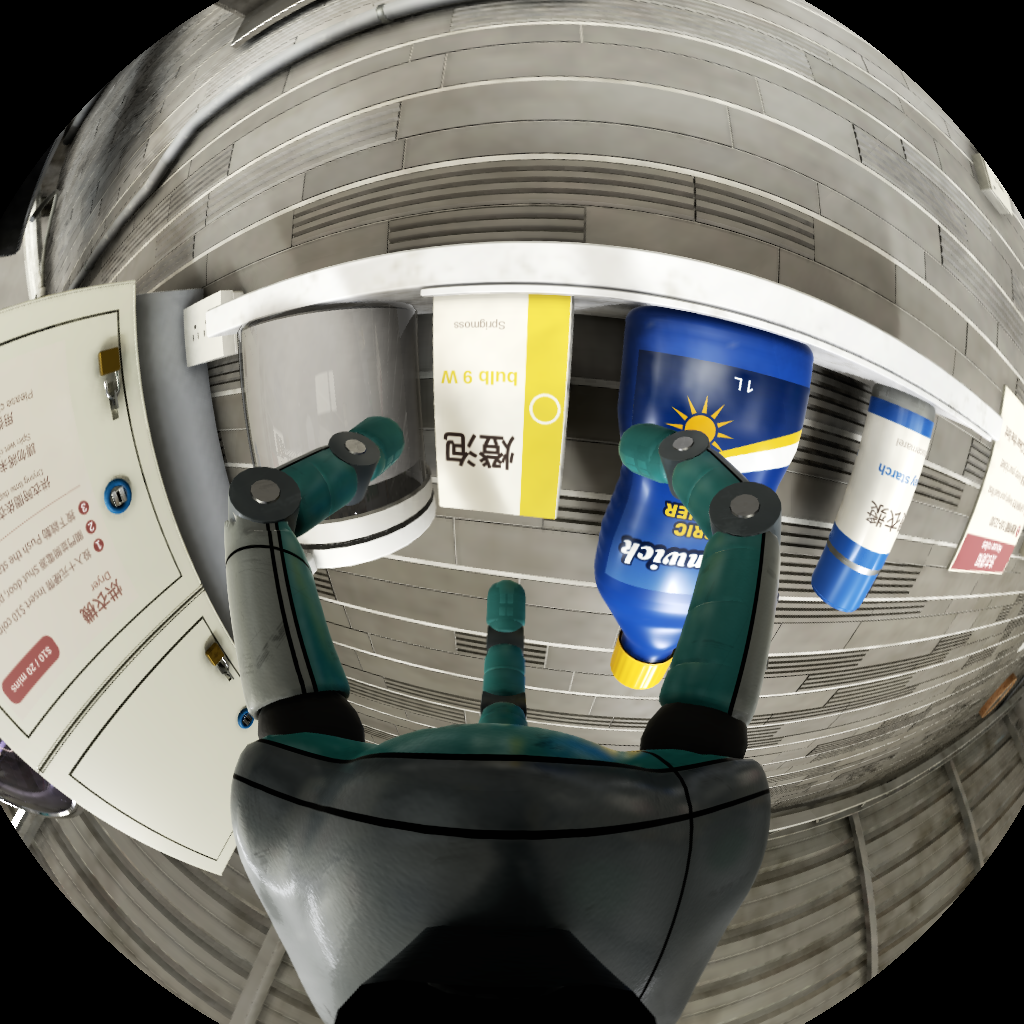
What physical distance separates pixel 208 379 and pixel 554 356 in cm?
46.9

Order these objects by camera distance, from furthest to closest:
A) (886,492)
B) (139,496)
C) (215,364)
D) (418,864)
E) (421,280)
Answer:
(215,364), (139,496), (886,492), (421,280), (418,864)

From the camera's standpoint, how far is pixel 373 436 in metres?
0.10

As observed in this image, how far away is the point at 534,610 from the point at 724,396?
31.2cm

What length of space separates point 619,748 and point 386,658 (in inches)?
17.15

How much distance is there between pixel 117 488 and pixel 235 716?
14.00 inches

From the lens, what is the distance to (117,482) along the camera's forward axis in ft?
0.62

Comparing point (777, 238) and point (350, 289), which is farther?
point (777, 238)

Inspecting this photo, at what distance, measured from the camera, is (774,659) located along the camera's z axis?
0.37 meters

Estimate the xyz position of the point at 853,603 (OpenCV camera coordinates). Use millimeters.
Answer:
(302, 81, 203)

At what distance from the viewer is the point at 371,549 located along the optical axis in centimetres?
20.2

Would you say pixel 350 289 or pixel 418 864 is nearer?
pixel 418 864

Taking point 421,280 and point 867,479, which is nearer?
point 421,280

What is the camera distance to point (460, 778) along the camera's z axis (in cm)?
2.3

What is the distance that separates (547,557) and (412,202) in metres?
0.37

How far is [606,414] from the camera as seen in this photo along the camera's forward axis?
0.926 ft

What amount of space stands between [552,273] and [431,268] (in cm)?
5.2

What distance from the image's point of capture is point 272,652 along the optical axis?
0.04 metres

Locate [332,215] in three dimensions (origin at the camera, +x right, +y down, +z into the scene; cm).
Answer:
(-17.3, -28.5, 22.6)

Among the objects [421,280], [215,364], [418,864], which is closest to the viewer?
[418,864]

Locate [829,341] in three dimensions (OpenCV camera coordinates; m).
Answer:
(0.147, -0.079, 0.104)

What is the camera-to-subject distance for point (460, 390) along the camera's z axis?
155 mm

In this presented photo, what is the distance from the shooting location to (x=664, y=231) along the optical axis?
0.659 ft
